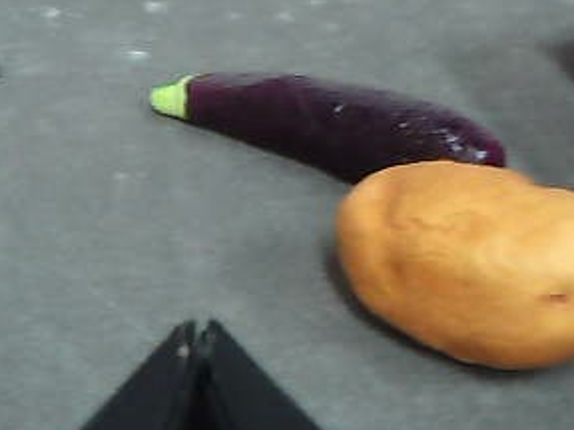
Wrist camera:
What's the z-distance of the eggplant seen at x=327, y=120 from the camera (m)? No need to be exact. Tell me briefly.
Approximately 0.39m.
Could you estimate how far the potato seen at x=487, y=259 is from the camera (m)? No need to be exact. Answer in a sentence.
Its depth is about 0.28m.
Which one's further back, the spot at pixel x=124, y=359 or the spot at pixel x=32, y=142? Answer in a sentence.
The spot at pixel x=32, y=142 is further away.
Checking: how far is the spot at pixel x=411, y=245 from my camera right now (m)? No need to be exact. Answer in a sentence.
It's 0.29m away.
Along the viewing direction, how far away is the spot at pixel x=166, y=118 (m)? No need to be exact. Tell me briefly.
0.44m from the camera.
Kindly provide the distance between the potato seen at x=487, y=259 and the eggplant seen at x=327, y=120. Answer in m. No need to be exact. Answer in a sentence.
It comes to 0.13m.
